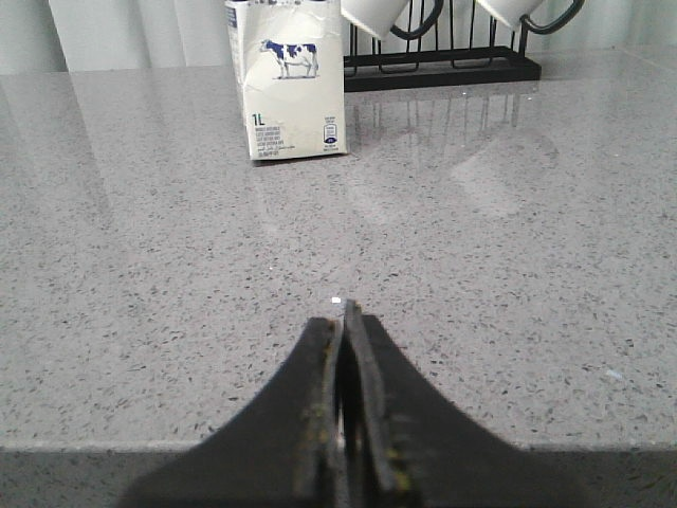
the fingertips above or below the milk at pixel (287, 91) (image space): Below
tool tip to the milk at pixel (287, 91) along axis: 28 cm
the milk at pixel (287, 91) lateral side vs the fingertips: Left
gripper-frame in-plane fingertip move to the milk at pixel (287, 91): Left: 3 cm, up: 4 cm
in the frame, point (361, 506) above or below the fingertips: Below
